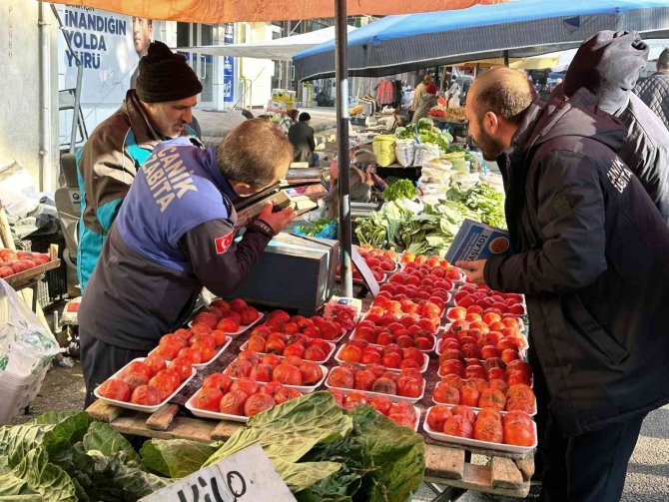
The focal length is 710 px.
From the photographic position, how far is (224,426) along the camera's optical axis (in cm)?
248

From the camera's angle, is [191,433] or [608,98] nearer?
[191,433]

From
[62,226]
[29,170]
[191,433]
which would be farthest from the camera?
[29,170]

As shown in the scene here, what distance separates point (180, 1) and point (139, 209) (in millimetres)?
2464

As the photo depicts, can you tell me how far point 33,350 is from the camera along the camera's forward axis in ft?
14.4

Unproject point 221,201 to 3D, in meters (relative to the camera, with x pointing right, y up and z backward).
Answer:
(-0.47, 0.21, -2.92)

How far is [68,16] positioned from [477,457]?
875 centimetres

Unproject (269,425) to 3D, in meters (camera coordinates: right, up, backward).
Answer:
(-0.16, -0.43, -1.77)

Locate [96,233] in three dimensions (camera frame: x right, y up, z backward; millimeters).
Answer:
(-1295, 98, -3867)

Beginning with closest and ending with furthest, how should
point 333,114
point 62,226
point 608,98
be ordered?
point 608,98
point 62,226
point 333,114

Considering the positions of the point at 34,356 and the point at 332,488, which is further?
the point at 34,356

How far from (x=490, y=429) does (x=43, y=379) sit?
11.7 feet

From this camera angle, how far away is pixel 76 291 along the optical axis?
6.45 meters

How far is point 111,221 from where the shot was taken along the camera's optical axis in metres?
3.71

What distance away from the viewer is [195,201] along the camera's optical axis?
113 inches

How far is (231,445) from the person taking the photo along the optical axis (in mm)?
1672

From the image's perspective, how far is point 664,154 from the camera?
379 cm

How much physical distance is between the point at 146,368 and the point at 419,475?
4.54ft

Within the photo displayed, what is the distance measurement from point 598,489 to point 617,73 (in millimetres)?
2249

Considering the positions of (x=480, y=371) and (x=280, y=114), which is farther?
(x=280, y=114)

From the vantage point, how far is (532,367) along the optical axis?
137 inches

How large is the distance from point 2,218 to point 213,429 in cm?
374

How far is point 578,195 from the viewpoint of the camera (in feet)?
8.45
